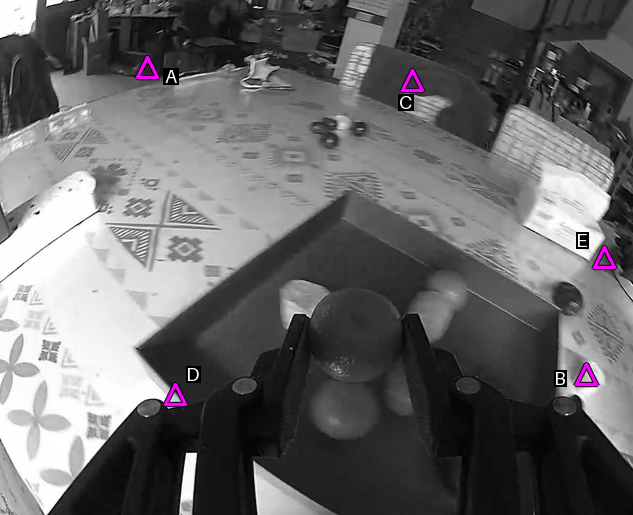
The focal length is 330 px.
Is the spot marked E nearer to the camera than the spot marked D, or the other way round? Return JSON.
{"estimate": "spot marked D"}
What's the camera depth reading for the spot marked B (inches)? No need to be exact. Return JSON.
{"estimate_in": 8}
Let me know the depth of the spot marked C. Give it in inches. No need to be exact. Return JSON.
{"estimate_in": 32}
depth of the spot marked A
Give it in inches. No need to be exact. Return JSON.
{"estimate_in": 113}
